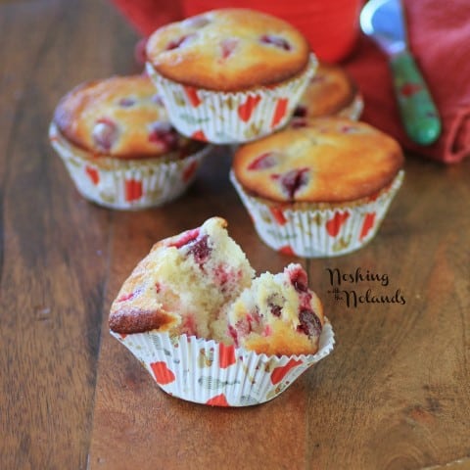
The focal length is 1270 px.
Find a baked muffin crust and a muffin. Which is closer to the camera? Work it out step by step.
Baked muffin crust: at (319, 163), depth ≈ 53.0 cm
Muffin: at (214, 319), depth ≈ 46.4 cm
Compare the depths: 46.4 < 53.0
Answer: muffin
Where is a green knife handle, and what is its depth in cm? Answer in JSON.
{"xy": [414, 100], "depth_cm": 60.3}
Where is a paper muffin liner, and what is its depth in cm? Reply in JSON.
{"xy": [218, 367], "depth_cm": 45.1}
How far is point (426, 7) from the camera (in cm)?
63.1
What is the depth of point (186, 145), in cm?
56.5
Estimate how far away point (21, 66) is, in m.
0.697
